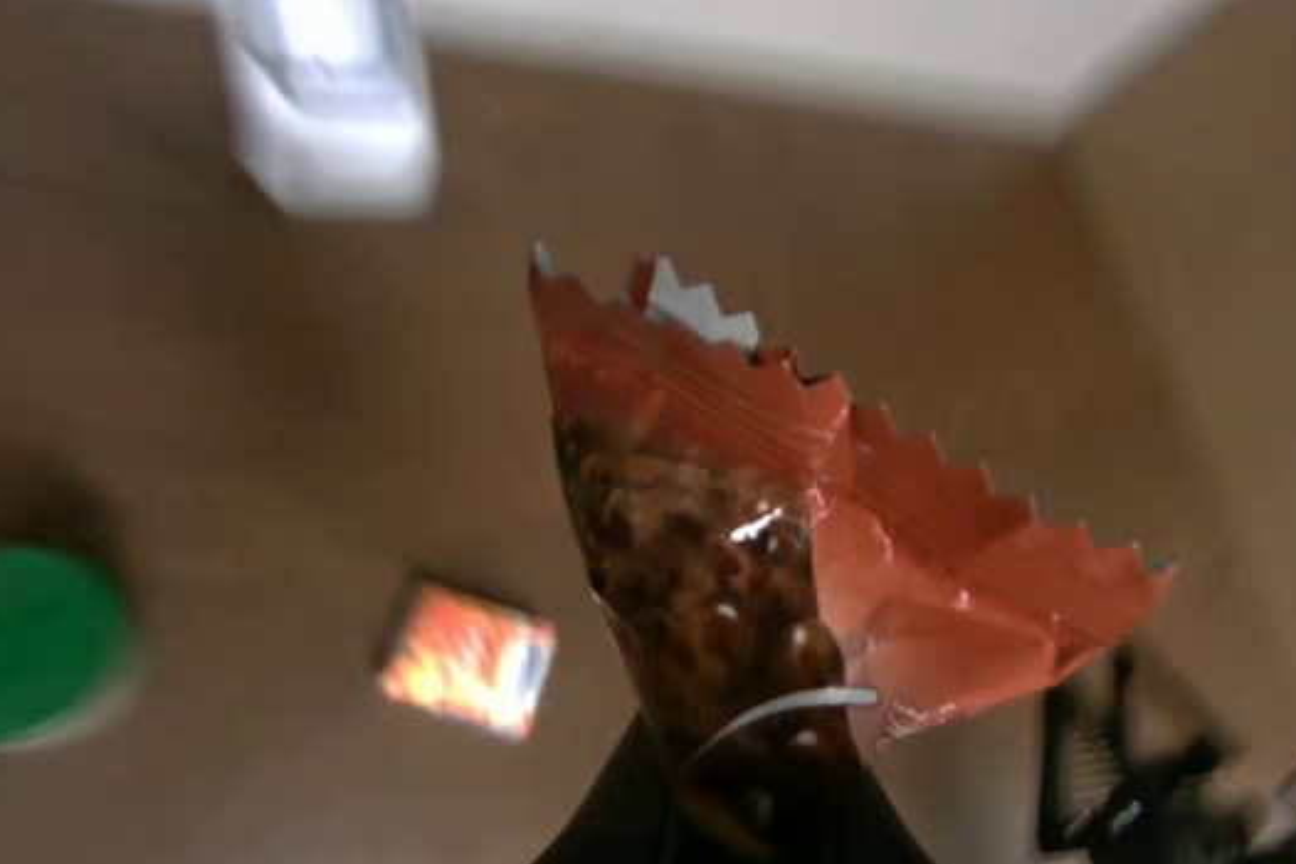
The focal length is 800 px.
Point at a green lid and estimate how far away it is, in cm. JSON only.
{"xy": [38, 633], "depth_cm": 27.4}
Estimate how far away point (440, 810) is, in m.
0.395
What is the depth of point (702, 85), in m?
0.652
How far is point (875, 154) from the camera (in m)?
0.744
